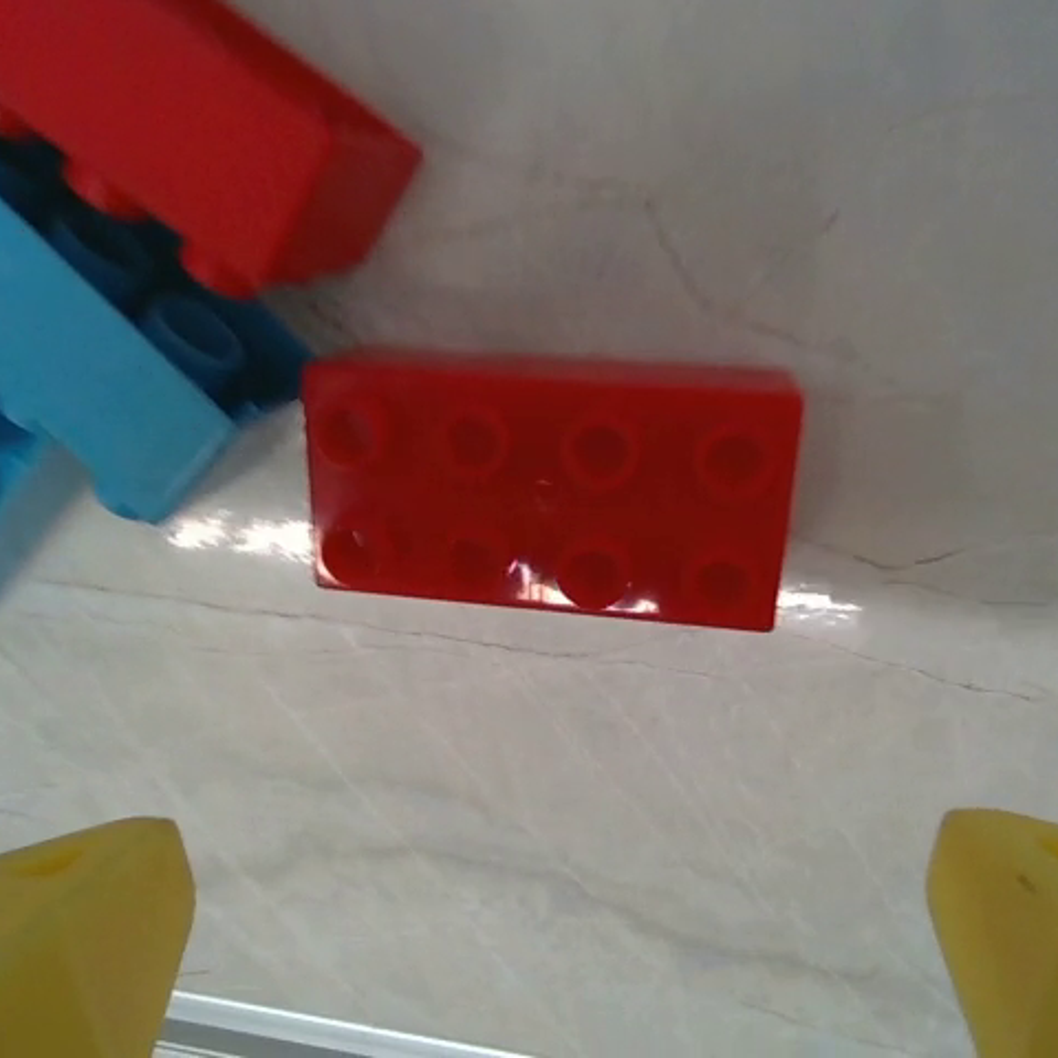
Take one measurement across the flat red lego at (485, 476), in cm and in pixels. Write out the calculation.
True span: about 6.2 cm
Endpoints: (307, 462), (790, 502)
Apparent span = sqrt((790 - 307)^2 + (502 - 462)^2) = 485 px
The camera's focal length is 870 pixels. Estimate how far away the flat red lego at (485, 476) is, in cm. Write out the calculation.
Depth = focal length * true span / apparent span = 870 * 6.2 / 485 = 11.1 cm
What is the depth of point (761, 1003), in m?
0.160
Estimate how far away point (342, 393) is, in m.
0.108
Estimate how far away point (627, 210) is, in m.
0.115
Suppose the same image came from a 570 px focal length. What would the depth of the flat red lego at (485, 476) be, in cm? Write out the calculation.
Depth = focal length * true span / apparent span = 570 * 6.2 / 485 = 7.3 cm
